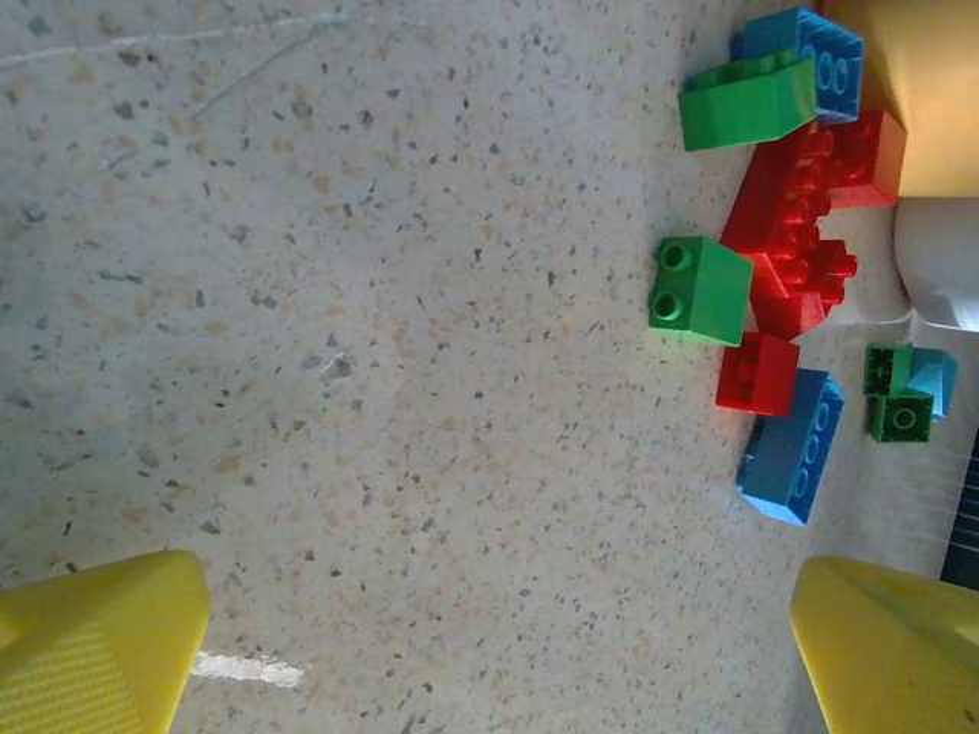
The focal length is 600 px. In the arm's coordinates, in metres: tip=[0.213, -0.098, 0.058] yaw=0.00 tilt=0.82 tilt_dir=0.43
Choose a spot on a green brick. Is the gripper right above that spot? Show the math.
Green brick: pixel (698, 298)
Going straight down, the gripper lands at: (335, 496)
Gap right in the picture ≈ 0.122 m
Gap up in the picture ≈ 0.039 m
Picture right, in the arm's axes = (cos(yaw), sin(yaw)) = (cos(0.00), sin(0.00)) = (1.000, 0.000)
Picture up, in the arm's axes = (-sin(yaw), cos(yaw)) = (0.000, 1.000)
Move = gap right * picture right + gap up * picture up = 0.122 * (1.000, 0.000) + 0.039 * (0.000, 1.000) = (0.122, 0.039) m
Target = tip + move = (0.213, -0.098) + (0.122, 0.039) = (0.335, -0.059) m
Distance to move = sqrt(0.122^2 + 0.039^2) = 0.128 m
Lined up (within 0.02 m)? 0.128 >= 0.02, so no
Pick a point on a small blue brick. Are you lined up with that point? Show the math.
Small blue brick: pixel (933, 366)
Going straight down, the gripper lands at: (335, 496)
Gap right in the picture ≈ 0.406 m
Gap up in the picture ≈ -0.013 m, after correcting for the viewing angle (in raw pixels, the point is above the landing spot)
Picture right, in the arm's axes = (cos(yaw), sin(yaw)) = (cos(0.00), sin(0.00)) = (1.000, 0.000)
Picture up, in the arm's axes = (-sin(yaw), cos(yaw)) = (0.000, 1.000)
Move = gap right * picture right + gap up * picture up = 0.406 * (1.000, 0.000) + (-0.013) * (0.000, 1.000) = (0.406, -0.013) m
Target = tip + move = (0.213, -0.098) + (0.406, -0.013) = (0.619, -0.111) m
Distance to move = sqrt(0.406^2 + (-0.013)^2) = 0.406 m
Lined up (within 0.02 m)? 0.406 >= 0.02, so no
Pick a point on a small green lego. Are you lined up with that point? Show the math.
Small green lego: pixel (903, 416)
Going straight down, the gripper lands at: (335, 496)
Gap right in the picture ≈ 0.387 m
Gap up in the picture ≈ -0.045 m, after correcting for the viewing angle (in raw pixels, the point is above the landing spot)
Picture right, in the arm's axes = (cos(yaw), sin(yaw)) = (cos(0.00), sin(0.00)) = (1.000, 0.000)
Picture up, in the arm's axes = (-sin(yaw), cos(yaw)) = (0.000, 1.000)
Move = gap right * picture right + gap up * picture up = 0.387 * (1.000, 0.000) + (-0.045) * (0.000, 1.000) = (0.387, -0.045) m
Target = tip + move = (0.213, -0.098) + (0.387, -0.045) = (0.600, -0.143) m
Distance to move = sqrt(0.387^2 + (-0.045)^2) = 0.390 m
Lined up (within 0.02 m)? 0.390 >= 0.02, so no
